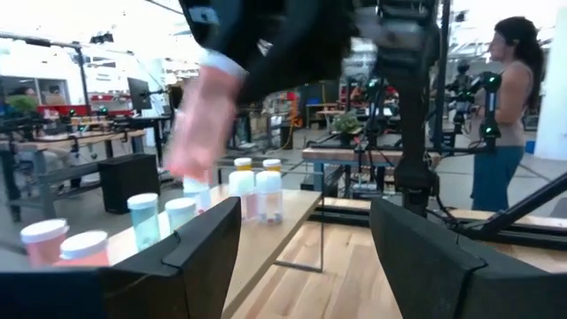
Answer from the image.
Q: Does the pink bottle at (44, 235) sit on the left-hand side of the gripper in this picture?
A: yes
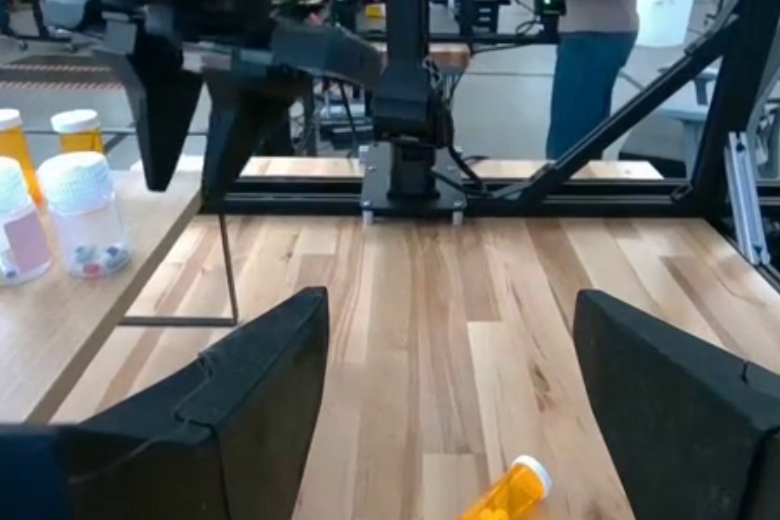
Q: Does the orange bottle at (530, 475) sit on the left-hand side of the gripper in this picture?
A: no
